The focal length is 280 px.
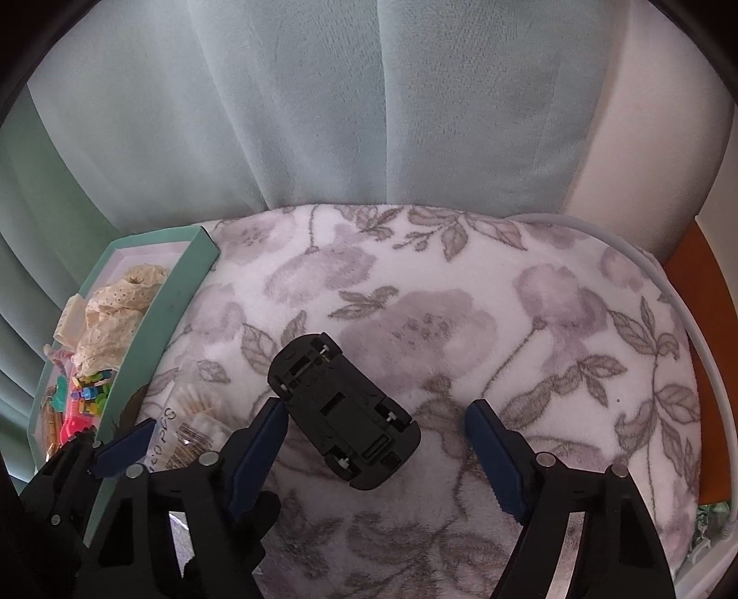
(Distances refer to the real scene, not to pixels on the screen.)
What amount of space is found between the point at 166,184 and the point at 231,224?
0.091m

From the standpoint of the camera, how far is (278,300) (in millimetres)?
172

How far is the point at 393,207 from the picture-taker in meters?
0.191

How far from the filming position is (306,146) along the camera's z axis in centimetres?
16.0

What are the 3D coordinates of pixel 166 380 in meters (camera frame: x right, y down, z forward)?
(-0.143, 0.039, 0.155)

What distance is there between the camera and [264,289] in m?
0.179

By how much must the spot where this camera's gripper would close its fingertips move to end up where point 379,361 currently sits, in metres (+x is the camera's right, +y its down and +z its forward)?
(0.001, -0.018, 0.010)

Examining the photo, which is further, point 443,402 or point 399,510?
point 443,402

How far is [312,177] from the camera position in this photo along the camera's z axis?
0.186 meters

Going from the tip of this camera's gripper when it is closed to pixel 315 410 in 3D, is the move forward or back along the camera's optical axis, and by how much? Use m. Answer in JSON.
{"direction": "back", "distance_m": 0.022}

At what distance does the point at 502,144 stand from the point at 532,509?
17.5 cm

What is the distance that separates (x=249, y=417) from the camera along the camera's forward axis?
134 millimetres

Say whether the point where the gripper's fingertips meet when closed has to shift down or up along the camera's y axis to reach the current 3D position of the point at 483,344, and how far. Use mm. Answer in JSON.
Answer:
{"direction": "up", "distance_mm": 27}

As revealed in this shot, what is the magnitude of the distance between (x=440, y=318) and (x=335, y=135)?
0.131 meters

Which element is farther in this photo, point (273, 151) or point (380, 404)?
point (273, 151)

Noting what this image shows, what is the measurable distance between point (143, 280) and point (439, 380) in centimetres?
21.9

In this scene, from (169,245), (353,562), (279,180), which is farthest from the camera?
(169,245)

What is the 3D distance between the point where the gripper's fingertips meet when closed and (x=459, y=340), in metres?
0.051

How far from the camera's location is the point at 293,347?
0.129 m

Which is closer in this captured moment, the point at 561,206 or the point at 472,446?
the point at 472,446

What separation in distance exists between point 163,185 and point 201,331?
0.548 ft

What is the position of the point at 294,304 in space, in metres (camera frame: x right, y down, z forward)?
(-0.049, -0.012, 0.168)

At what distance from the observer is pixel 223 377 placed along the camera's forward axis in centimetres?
14.9

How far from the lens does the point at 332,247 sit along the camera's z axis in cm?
18.5

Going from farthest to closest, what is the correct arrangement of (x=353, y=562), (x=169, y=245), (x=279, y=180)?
(x=169, y=245) > (x=279, y=180) > (x=353, y=562)

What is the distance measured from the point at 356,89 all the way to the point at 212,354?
0.181m

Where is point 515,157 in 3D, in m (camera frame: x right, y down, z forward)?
(0.086, -0.102, 0.135)
